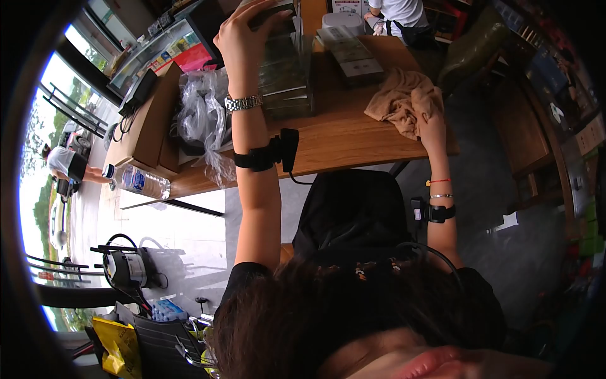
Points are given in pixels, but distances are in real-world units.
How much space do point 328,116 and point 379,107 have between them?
12.6cm

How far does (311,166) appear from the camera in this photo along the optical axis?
1.363ft

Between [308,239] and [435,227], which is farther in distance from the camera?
[308,239]

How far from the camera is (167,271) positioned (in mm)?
1183

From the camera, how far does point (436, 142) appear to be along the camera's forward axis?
1.135 ft

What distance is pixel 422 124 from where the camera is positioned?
0.367 metres

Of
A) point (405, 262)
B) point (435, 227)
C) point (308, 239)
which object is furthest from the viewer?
point (308, 239)

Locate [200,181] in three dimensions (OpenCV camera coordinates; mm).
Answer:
(-306, -28, 449)

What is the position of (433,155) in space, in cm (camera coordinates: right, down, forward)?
(24.5, -7.7, 34.5)

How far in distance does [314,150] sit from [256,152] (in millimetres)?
179

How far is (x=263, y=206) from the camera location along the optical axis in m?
0.290

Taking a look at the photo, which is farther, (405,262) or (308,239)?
(308,239)

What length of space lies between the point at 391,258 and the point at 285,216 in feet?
3.105

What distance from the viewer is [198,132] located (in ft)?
1.256

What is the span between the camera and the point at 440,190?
1.135 ft

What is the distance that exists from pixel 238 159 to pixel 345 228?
1.095 ft

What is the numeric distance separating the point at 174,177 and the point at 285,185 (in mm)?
806

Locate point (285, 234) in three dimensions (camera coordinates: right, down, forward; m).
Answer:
(-0.185, 0.252, 1.139)

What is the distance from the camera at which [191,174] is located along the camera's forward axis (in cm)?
44.8

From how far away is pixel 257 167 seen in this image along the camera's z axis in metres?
0.280

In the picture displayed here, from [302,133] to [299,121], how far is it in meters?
0.036

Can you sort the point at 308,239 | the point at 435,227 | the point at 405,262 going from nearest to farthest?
1. the point at 405,262
2. the point at 435,227
3. the point at 308,239
